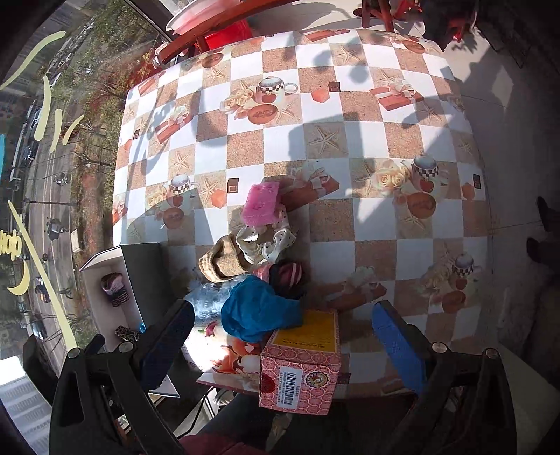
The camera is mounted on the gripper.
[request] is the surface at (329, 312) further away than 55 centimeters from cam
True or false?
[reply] False
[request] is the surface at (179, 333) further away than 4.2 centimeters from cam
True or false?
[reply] True
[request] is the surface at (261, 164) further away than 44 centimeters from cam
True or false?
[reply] False
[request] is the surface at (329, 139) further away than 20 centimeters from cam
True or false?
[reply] True
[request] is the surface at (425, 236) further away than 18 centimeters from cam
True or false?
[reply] True
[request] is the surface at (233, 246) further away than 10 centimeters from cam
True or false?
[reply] True
